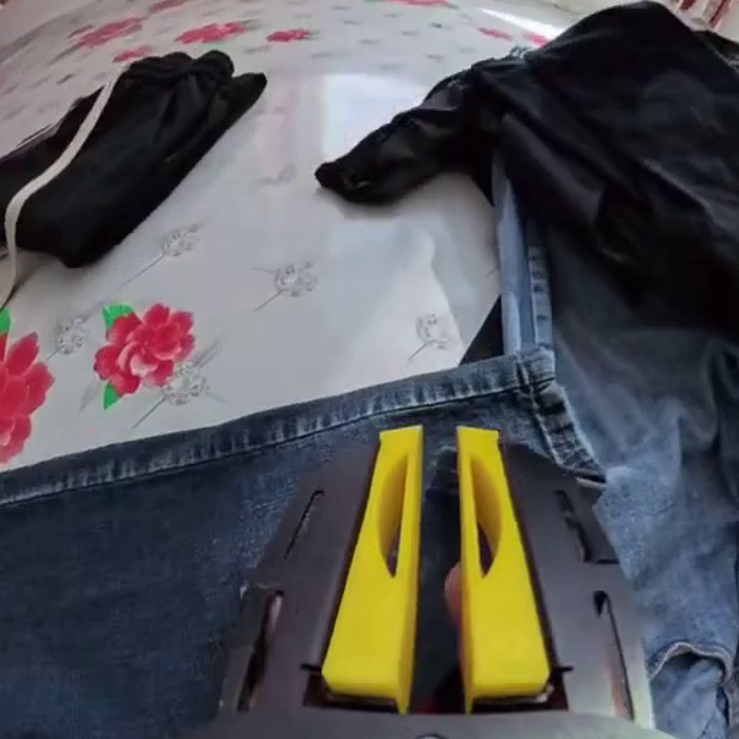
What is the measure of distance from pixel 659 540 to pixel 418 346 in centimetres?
24.4

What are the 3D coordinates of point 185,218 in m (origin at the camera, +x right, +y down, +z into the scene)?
(-0.196, -0.165, 0.402)

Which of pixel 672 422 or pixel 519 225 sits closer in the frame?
pixel 672 422

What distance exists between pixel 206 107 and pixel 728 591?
752 mm

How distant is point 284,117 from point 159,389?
415 mm

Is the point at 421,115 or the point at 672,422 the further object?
the point at 421,115

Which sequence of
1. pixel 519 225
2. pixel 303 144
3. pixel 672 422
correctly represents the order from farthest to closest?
pixel 303 144
pixel 519 225
pixel 672 422

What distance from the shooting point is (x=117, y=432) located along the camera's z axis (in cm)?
28.7

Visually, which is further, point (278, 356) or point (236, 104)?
point (236, 104)

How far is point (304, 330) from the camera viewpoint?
0.339m

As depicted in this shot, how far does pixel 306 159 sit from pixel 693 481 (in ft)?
1.721

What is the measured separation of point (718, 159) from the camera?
25.6 centimetres

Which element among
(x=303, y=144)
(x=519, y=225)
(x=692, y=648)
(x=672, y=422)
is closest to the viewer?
(x=692, y=648)

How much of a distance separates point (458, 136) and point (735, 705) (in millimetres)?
613

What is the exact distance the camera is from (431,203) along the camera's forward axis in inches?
16.90

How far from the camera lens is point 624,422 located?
11.17 inches

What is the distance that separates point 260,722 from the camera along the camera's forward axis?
4.2 centimetres

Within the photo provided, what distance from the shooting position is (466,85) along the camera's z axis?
0.406m

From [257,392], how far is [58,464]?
0.174m

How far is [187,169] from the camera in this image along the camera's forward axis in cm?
43.6

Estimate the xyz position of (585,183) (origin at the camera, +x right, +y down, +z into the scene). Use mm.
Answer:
(185, -173, 313)

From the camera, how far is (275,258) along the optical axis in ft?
1.237

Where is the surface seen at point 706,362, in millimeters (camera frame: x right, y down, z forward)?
(285, -19, 272)
